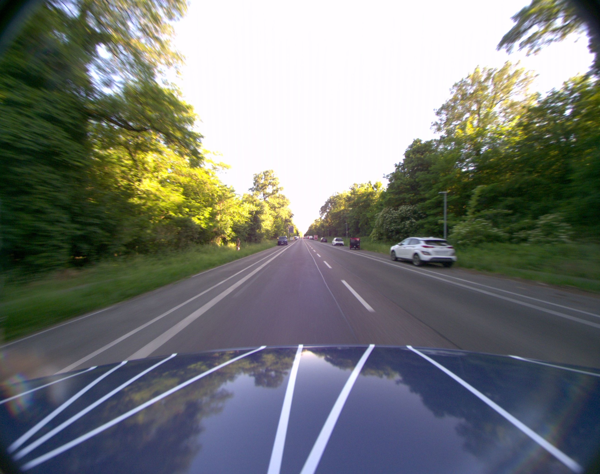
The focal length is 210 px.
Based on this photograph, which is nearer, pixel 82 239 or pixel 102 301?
pixel 102 301

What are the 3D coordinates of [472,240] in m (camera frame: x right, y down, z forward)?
(13.15, 0.10, 16.16)

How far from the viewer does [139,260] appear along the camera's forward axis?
38.0 feet

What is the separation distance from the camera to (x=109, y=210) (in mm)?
12318

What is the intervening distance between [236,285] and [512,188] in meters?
25.5

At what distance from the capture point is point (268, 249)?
30.3 metres

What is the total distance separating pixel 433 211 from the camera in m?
22.7

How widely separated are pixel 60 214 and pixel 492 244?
2438cm

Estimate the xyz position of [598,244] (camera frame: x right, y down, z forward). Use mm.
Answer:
(15997, 272, 11347)

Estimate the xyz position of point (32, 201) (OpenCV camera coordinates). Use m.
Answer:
(-10.14, -1.41, 7.96)

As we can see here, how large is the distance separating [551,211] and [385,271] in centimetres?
1671

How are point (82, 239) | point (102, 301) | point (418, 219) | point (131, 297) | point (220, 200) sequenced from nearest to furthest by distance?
1. point (102, 301)
2. point (131, 297)
3. point (82, 239)
4. point (418, 219)
5. point (220, 200)

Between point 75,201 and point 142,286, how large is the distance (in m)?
7.97

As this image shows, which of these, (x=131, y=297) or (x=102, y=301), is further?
(x=131, y=297)

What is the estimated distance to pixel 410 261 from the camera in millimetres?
11370

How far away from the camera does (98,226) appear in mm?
11170

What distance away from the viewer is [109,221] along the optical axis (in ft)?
38.8

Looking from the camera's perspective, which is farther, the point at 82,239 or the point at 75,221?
the point at 82,239

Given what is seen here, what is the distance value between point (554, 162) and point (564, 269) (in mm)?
15959

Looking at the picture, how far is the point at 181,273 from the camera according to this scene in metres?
9.41

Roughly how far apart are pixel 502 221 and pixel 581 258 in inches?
363

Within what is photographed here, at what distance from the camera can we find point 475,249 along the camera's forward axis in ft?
51.1

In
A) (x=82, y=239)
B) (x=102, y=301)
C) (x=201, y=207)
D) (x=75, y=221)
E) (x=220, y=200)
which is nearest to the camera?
(x=102, y=301)
